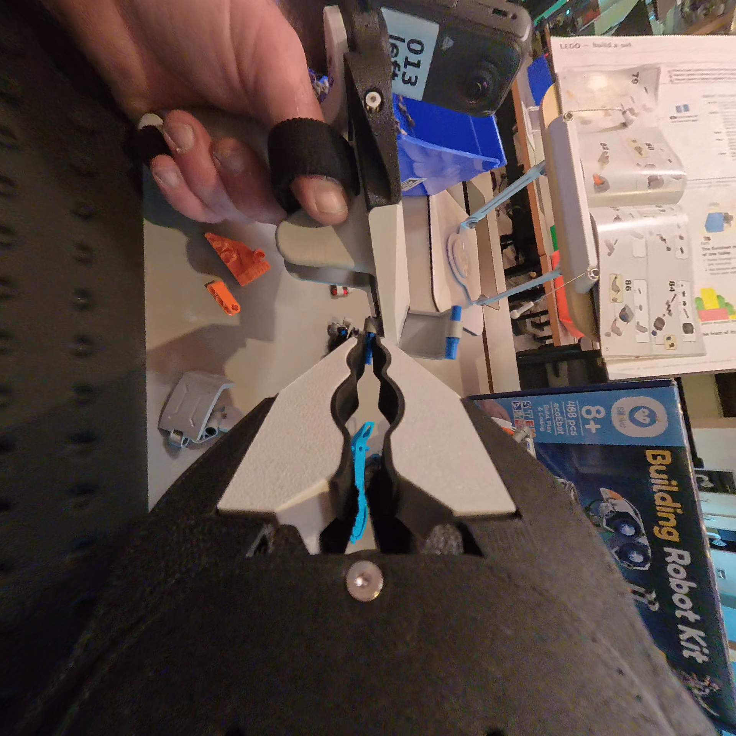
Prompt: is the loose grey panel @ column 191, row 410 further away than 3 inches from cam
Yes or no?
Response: Yes.

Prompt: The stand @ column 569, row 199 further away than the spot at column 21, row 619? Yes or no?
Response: Yes.

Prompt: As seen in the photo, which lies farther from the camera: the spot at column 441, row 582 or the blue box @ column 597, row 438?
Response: In this photo, of the spot at column 441, row 582 and the blue box @ column 597, row 438, the more distant one is the blue box @ column 597, row 438.

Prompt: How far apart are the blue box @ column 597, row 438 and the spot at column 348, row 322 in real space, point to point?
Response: The distance from the blue box @ column 597, row 438 to the spot at column 348, row 322 is 12.2 inches.

